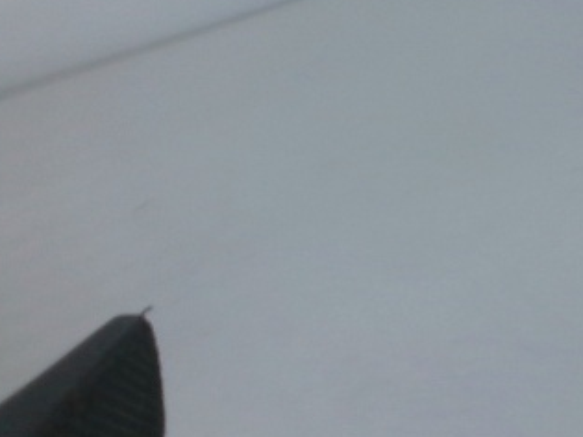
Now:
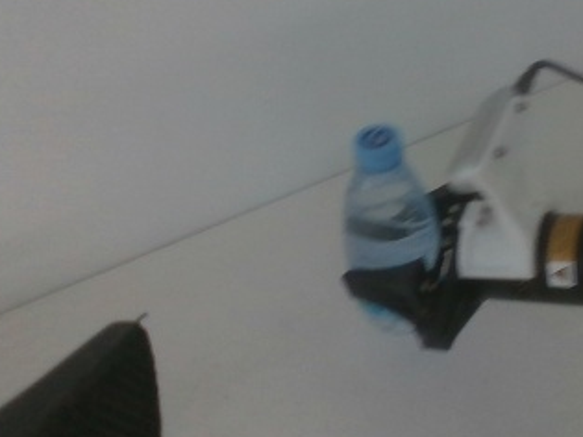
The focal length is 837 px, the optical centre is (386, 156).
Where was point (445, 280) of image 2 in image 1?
moved
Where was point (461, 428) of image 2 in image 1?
[547, 343]
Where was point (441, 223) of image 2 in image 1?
moved
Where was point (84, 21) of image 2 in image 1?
out of view
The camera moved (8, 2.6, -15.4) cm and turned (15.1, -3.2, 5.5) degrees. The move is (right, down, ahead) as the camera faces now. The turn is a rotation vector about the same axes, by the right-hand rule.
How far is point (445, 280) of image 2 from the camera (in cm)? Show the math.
Match in image 1: it moved, so can't triangulate
Depth by eye ≈ 52.3 cm
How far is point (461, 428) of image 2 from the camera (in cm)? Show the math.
Match in image 1: (547, 343)
Lens distortion: small
Without the rotation = (547, 343) rotated by (-15.1, 3.2, -5.5) degrees = (646, 578)
Parallax in x = 646 - 461 = 185 px
Pixels from centre = 646 - 386 = 260 px
Depth = (focal length * move right - pixels from centre * move ahead) / parallax = (837 * 8 - 260 * (-15.4)) / 185 = (6696 - (-4004)) / 185 = 10700 / 185 = 57.8 cm
